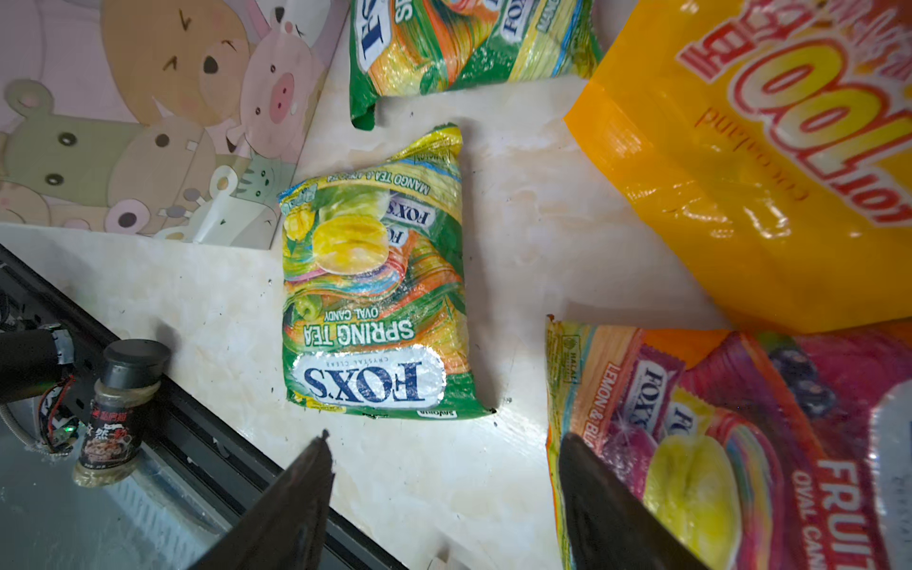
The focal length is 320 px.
Horizontal move in the image needed to bring the red-and-orange fruit packet @ (715, 444) to the green packet @ (375, 297): left.
The way the red-and-orange fruit packet @ (715, 444) must go, vertically in the frame, to land at the green packet @ (375, 297) is up.
